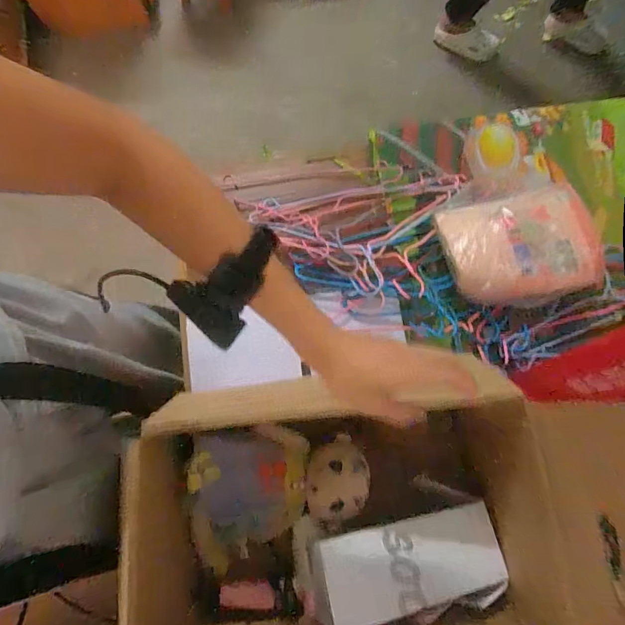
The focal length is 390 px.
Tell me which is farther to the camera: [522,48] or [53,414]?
[522,48]

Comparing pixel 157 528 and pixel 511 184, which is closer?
pixel 157 528

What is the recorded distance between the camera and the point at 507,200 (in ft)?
2.274

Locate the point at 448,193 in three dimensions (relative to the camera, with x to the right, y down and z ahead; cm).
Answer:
(25.3, -22.2, 73.6)

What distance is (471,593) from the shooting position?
0.511 metres

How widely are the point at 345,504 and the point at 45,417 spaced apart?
0.390 meters

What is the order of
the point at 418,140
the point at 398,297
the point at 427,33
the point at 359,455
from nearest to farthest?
the point at 359,455, the point at 398,297, the point at 418,140, the point at 427,33

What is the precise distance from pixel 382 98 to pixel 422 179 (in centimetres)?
115.7

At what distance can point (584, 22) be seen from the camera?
142.8 centimetres

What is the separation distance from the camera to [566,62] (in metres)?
1.557

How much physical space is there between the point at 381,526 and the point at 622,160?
82.8 cm

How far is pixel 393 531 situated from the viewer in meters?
0.518

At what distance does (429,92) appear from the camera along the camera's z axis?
160.6cm

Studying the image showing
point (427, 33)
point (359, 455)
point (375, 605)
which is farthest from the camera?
point (427, 33)

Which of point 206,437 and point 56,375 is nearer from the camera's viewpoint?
point 56,375

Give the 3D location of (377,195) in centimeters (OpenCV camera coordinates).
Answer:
(12.5, -22.5, 75.8)

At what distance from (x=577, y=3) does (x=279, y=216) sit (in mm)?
1497

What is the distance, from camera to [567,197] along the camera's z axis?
0.701 m

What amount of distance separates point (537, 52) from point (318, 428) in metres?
1.786

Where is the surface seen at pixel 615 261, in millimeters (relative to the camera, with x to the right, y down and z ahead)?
(562, -94, 731)

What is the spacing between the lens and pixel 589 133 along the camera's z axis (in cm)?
78.1

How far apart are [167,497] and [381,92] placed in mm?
1742

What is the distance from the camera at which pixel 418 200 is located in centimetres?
75.4
